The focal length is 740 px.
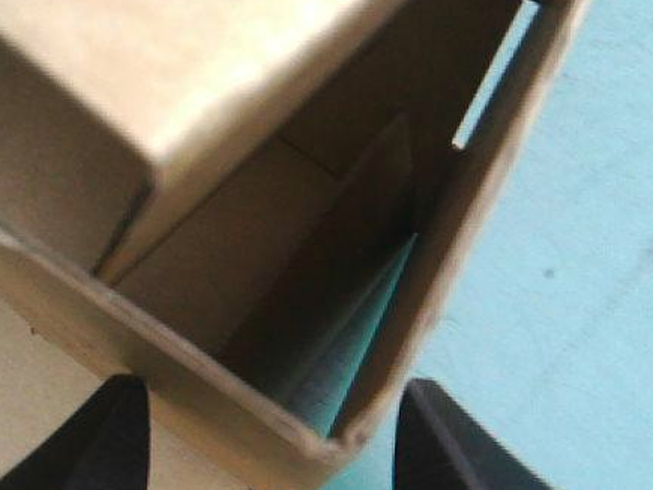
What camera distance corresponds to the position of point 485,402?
0.252 meters

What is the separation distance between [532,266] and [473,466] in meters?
0.183

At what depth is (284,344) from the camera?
0.771ft

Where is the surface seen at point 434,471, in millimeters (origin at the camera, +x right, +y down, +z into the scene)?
(14, 30, 100)

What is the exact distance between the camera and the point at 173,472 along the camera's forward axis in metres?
0.239

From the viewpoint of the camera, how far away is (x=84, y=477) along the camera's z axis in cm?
8.5

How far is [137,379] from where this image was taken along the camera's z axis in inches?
4.46

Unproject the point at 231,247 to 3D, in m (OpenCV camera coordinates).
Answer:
(-0.033, 0.001, 0.258)

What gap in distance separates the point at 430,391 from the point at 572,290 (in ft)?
0.542

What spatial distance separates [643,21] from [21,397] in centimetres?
26.7

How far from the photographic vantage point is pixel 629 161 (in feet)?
0.920

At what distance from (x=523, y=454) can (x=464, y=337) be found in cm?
4.1

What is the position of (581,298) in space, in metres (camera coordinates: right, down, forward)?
(0.087, 0.018, 0.264)

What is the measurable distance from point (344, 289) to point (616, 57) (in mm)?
143

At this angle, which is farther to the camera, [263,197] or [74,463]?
[263,197]

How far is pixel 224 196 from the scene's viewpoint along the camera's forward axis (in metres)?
0.262

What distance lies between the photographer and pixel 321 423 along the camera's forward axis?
0.242 metres

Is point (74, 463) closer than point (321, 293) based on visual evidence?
Yes

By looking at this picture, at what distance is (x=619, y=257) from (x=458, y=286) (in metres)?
0.057

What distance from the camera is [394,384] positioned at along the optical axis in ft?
0.310
